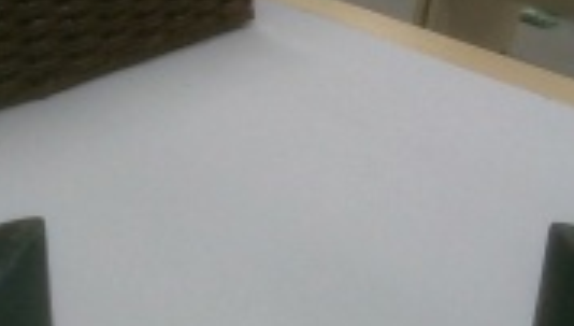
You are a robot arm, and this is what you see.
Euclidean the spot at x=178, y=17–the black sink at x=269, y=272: not in view
lens-to-spot at x=362, y=288 distance: 28.7 cm
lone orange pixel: no lone orange visible
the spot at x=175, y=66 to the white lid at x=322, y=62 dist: no white lid visible
white tabletop (x, y): x=272, y=179
